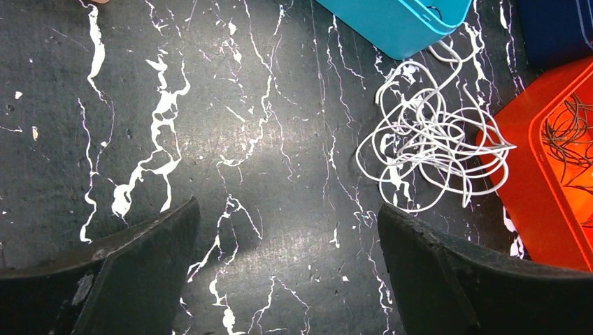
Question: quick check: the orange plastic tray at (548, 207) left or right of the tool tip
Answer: Right.

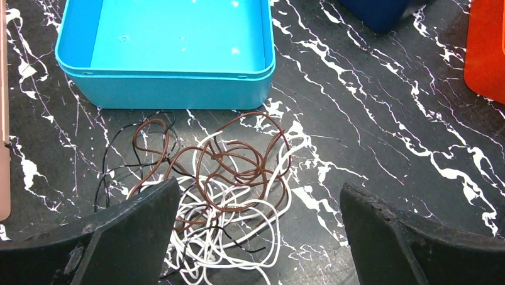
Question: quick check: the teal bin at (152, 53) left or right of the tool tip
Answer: Left.

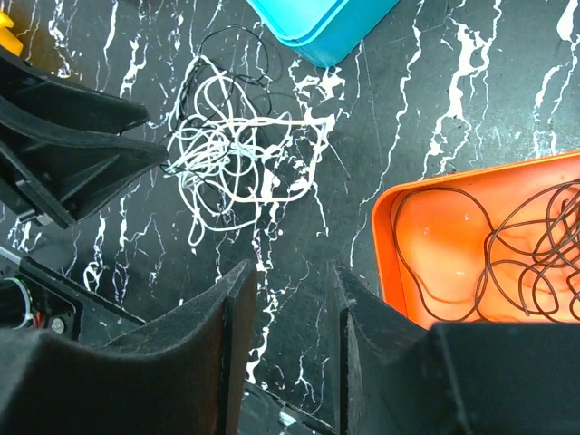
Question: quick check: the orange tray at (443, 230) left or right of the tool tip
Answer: Right.

